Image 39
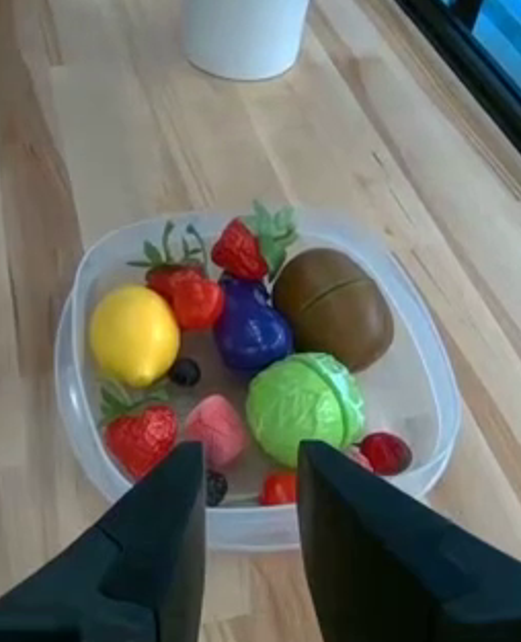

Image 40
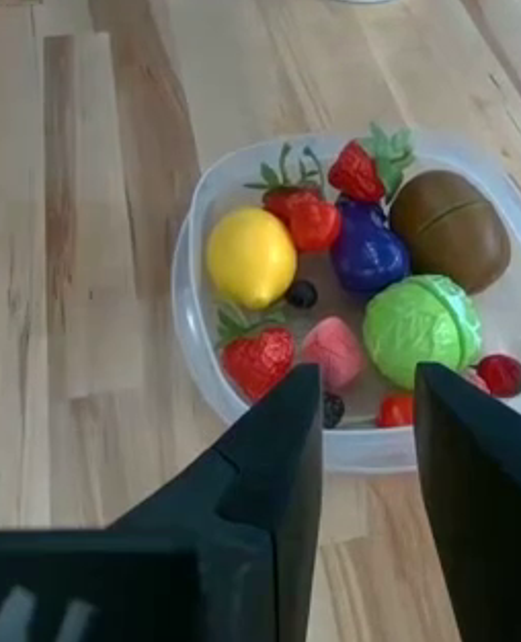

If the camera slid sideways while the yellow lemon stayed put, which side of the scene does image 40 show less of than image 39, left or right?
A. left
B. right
B
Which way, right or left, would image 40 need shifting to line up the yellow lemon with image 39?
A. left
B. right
A
